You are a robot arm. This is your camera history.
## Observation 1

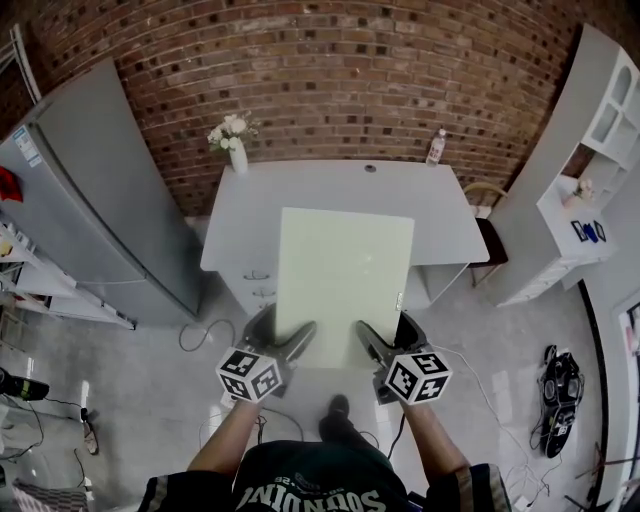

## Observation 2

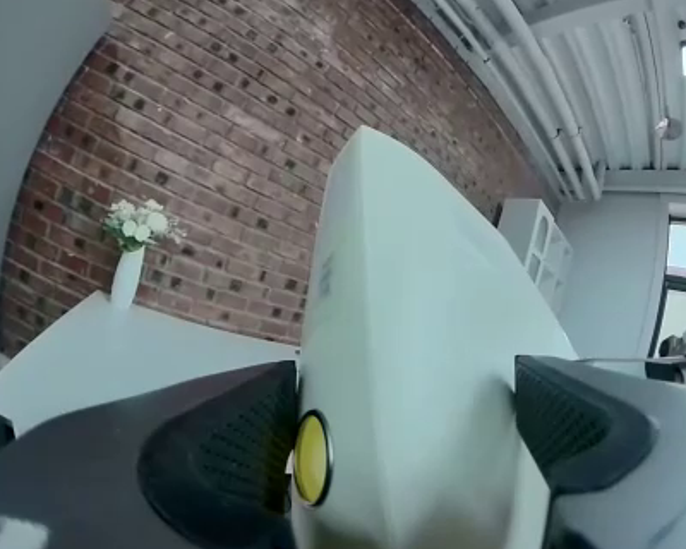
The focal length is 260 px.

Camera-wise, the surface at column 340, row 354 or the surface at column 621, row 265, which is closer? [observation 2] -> The surface at column 340, row 354.
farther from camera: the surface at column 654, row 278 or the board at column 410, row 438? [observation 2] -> The surface at column 654, row 278.
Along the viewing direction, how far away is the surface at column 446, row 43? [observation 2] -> 107.1 cm.
